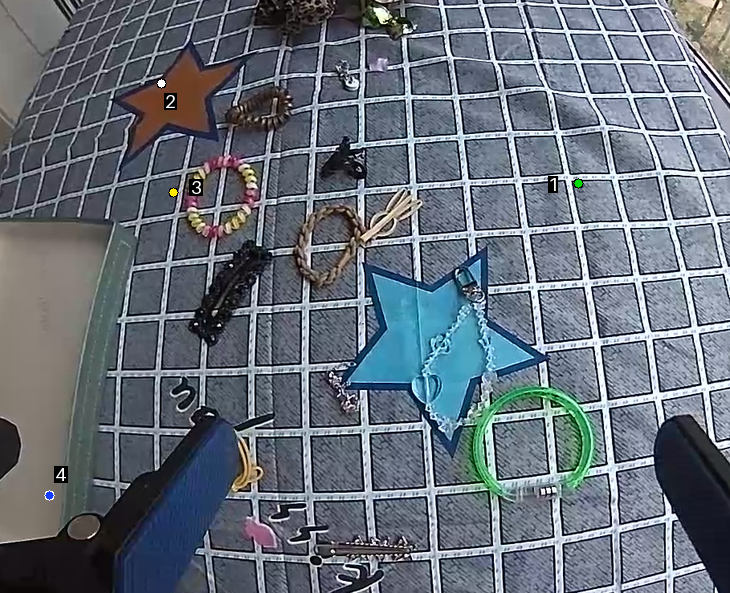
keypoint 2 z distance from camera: 44.5 cm
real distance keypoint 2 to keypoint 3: 14.4 cm
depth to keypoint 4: 32.9 cm
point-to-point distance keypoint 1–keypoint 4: 49.9 cm
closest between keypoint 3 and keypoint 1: keypoint 1
